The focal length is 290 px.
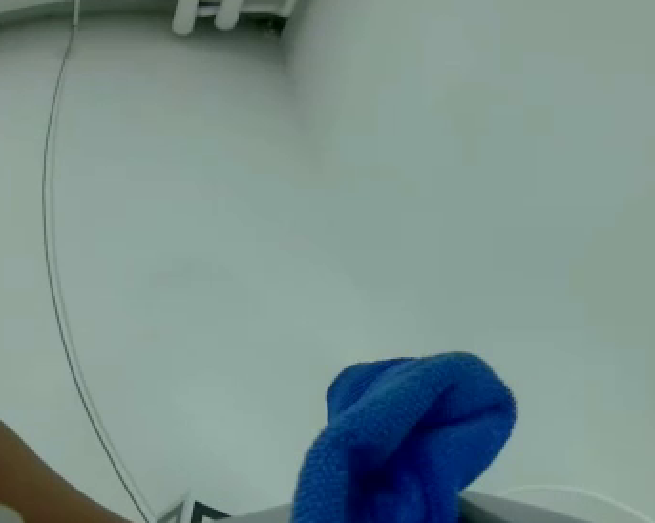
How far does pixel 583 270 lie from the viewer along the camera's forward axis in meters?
0.342

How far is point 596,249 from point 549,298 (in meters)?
0.115

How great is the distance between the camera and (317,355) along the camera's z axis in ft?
2.379

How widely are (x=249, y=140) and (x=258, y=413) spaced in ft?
2.549

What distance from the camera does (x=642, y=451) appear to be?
20.1 centimetres

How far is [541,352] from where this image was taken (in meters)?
0.394

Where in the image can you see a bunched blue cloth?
[390, 472]

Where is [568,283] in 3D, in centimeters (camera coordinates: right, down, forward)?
(37.8, 1.2, 36.3)

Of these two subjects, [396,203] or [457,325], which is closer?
[457,325]

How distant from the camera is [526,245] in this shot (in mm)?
436

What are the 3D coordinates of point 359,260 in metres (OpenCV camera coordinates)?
(0.094, -0.004, 0.867)

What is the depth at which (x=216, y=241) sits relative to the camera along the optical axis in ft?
2.491

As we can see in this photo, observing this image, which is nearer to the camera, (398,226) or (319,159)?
(398,226)

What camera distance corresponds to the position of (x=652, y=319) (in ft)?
0.782

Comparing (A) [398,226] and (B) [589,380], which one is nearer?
(B) [589,380]

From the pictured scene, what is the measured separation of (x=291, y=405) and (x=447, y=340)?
407 millimetres

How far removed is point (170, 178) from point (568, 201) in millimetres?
892

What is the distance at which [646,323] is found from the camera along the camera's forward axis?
24.5 centimetres
